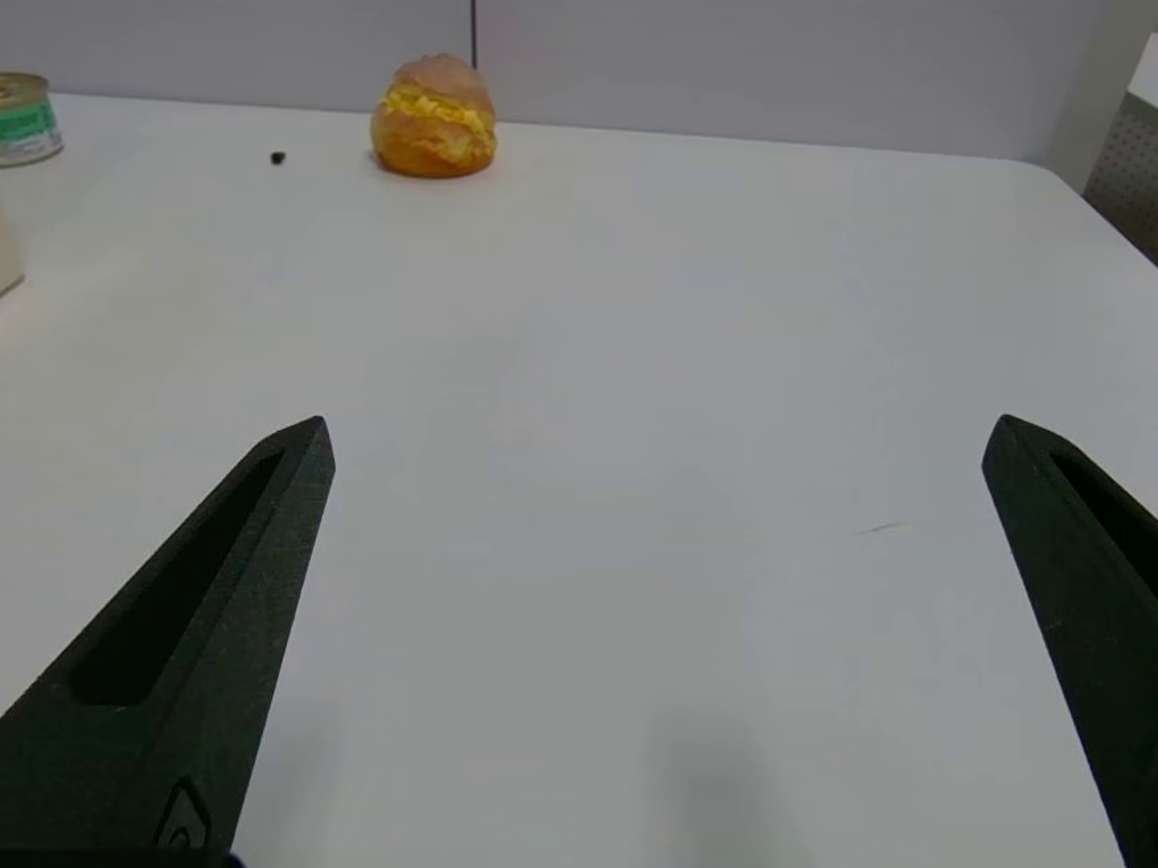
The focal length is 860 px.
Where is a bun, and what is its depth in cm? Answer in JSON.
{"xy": [431, 127], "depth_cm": 49.3}
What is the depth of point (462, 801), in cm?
20.4
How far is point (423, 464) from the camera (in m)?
0.301
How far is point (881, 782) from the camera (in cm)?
21.2
